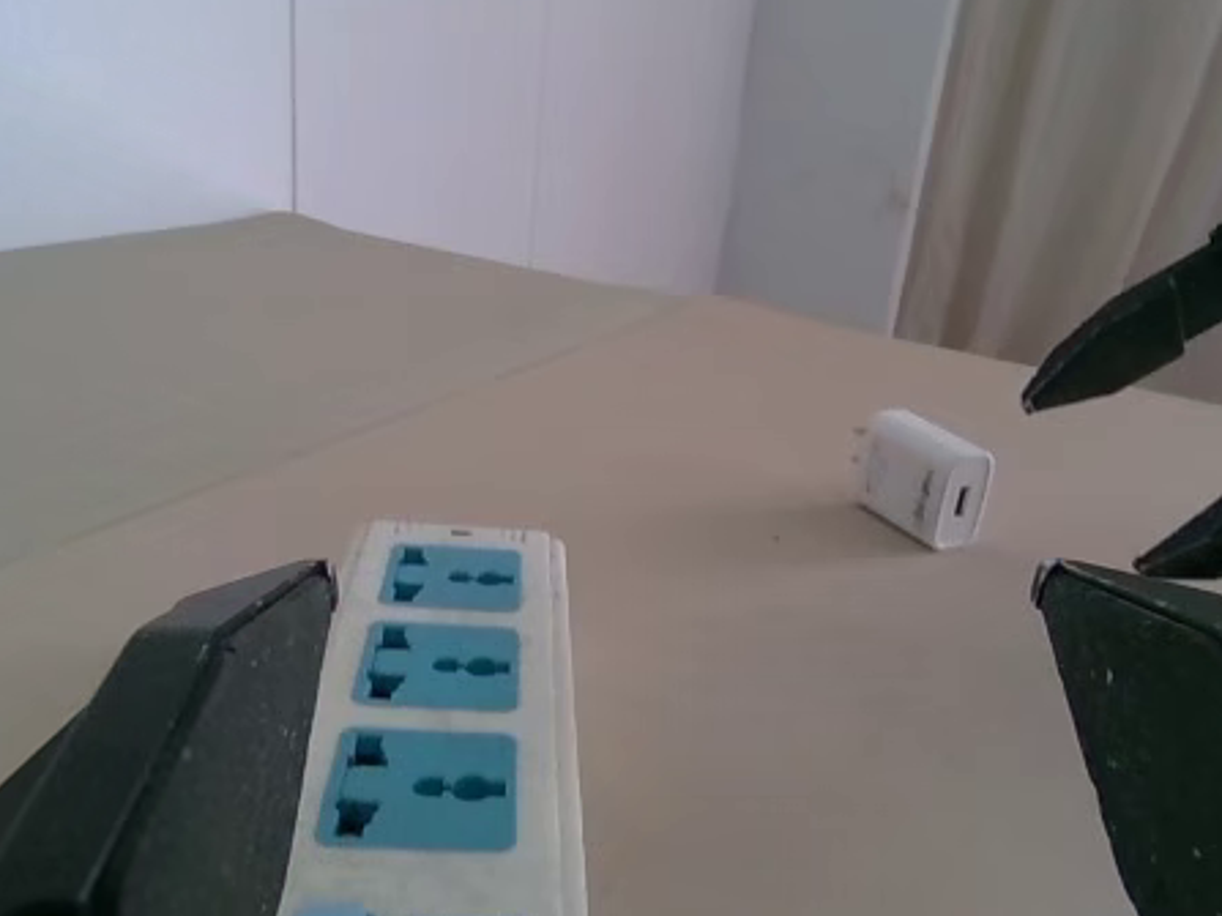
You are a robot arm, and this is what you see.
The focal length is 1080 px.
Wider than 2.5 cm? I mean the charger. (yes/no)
Yes.
